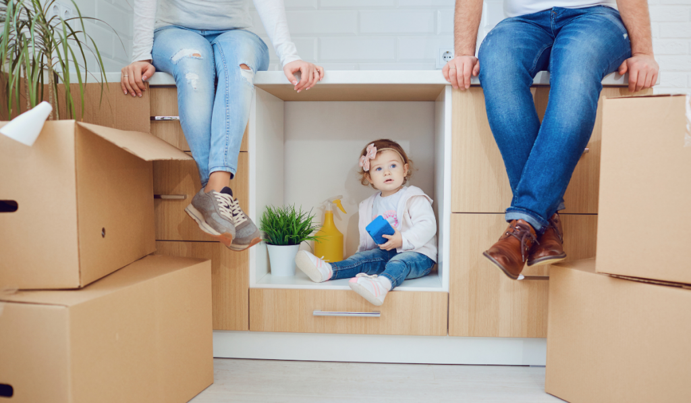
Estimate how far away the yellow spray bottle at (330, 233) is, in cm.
146.9
